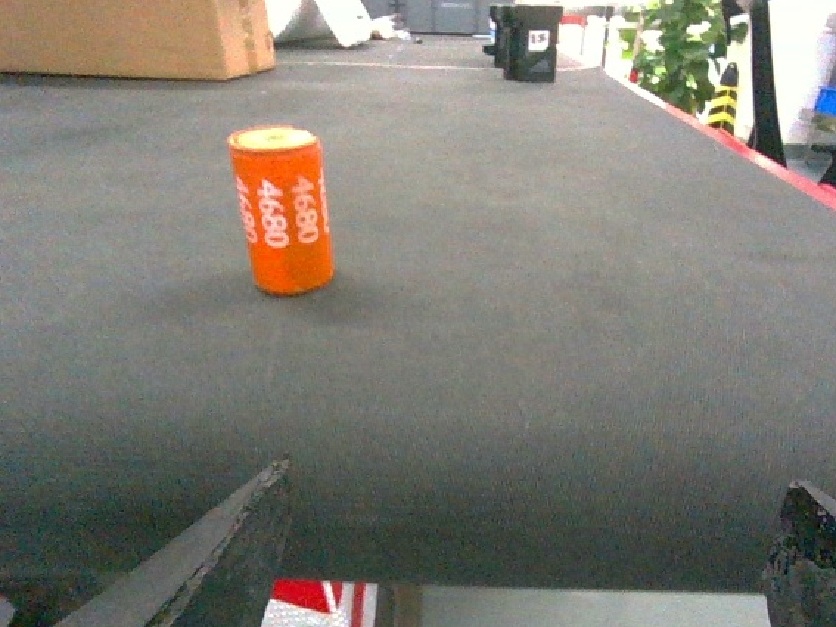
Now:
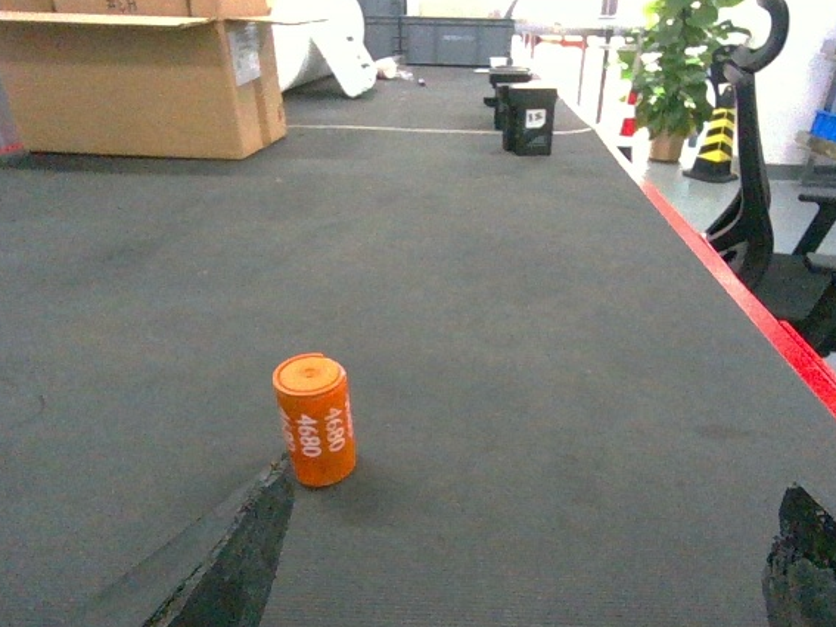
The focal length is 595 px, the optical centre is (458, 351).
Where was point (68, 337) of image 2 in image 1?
[8, 187]
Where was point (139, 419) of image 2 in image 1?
[77, 243]
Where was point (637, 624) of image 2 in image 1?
[691, 412]
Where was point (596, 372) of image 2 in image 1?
[617, 216]
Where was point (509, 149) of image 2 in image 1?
[510, 77]
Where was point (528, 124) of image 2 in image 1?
[531, 46]
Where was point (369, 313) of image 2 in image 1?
[356, 175]
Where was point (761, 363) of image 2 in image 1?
[806, 213]
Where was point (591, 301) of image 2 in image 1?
[607, 170]
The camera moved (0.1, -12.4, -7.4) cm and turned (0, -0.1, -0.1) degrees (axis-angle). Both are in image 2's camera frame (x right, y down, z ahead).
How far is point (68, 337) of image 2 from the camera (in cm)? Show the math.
Same point in image 1: (8, 187)
Lens distortion: small
With the camera's turn undone = (8, 187) rotated by (0, 0.1, 0.1) degrees = (10, 186)
Parallax in y = 186 - 337 = -151 px
Pixels from centre = 186 - 351 = -165 px
Depth = (focal length * move down - pixels from centre * move ahead) / parallax = (595 * (-12.4) - (-165) * (-7.4)) / (-151) = (-7378 - 1221) / (-151) = -8599 / (-151) = 56.9 cm
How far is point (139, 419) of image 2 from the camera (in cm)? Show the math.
Same point in image 1: (77, 243)
Lens distortion: small
With the camera's turn undone = (77, 243) rotated by (0, 0.1, 0.1) degrees = (79, 242)
Parallax in y = 242 - 419 = -177 px
Pixels from centre = 242 - 351 = -109 px
Depth = (focal length * move down - pixels from centre * move ahead) / parallax = (595 * (-12.4) - (-109) * (-7.4)) / (-177) = (-7378 - 806.6) / (-177) = -8184.6 / (-177) = 46.2 cm
